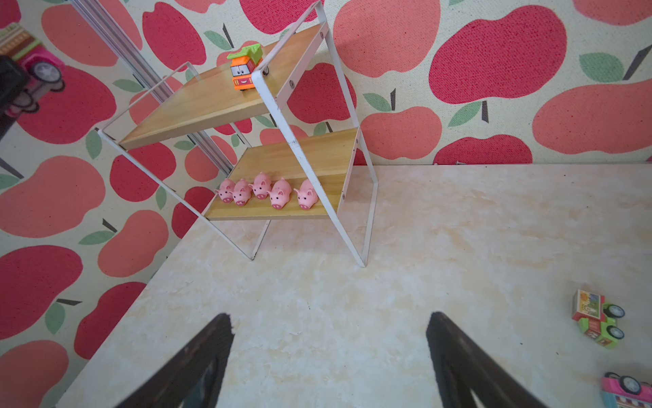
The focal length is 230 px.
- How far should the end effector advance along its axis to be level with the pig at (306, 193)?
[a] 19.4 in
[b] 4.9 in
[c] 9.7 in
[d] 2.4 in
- [c]
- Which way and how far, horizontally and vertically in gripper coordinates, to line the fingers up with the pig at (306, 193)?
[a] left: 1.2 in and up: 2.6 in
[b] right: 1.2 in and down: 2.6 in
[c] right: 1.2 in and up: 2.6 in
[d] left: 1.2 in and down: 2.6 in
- [d]
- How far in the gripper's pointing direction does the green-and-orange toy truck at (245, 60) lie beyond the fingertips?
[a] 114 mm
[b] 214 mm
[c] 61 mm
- [b]
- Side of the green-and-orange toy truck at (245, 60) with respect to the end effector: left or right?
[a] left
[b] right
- [a]
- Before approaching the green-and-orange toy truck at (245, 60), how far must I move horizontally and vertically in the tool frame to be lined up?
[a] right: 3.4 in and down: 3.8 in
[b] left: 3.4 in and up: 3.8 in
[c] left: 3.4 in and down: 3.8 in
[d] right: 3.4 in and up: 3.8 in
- [b]
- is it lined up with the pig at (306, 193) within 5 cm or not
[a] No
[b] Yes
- [a]
